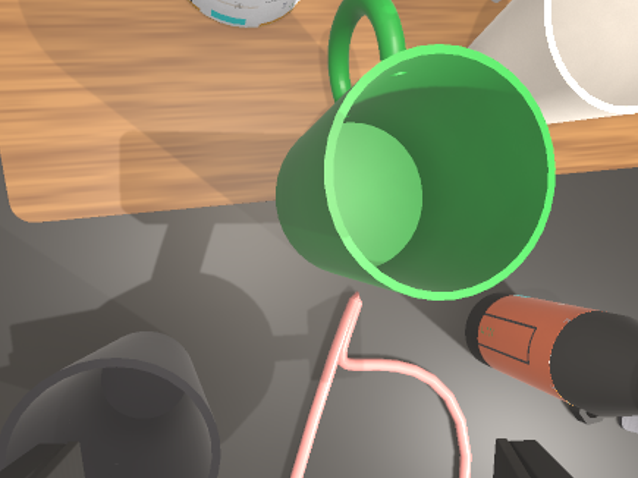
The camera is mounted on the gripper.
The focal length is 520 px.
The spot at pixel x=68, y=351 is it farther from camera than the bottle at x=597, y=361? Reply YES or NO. YES
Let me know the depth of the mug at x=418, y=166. 29 centimeters
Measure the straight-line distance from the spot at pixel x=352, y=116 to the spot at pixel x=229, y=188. 7 centimeters
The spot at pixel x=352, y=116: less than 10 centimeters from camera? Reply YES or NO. NO
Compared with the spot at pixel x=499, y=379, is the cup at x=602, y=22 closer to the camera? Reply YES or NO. YES
